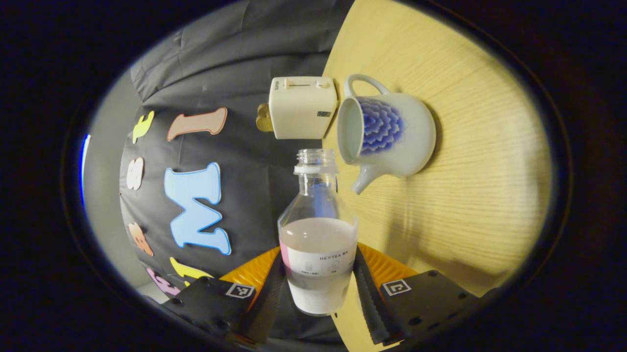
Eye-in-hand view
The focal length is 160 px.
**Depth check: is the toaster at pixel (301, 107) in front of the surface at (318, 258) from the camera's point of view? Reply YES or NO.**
NO

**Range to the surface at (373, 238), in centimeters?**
24.4 centimeters

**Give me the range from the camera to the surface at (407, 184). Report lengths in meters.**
0.163 meters

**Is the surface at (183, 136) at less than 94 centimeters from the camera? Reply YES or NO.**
YES

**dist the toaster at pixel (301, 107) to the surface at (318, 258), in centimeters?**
32.9 centimeters

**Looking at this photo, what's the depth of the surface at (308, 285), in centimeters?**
9.4 centimeters

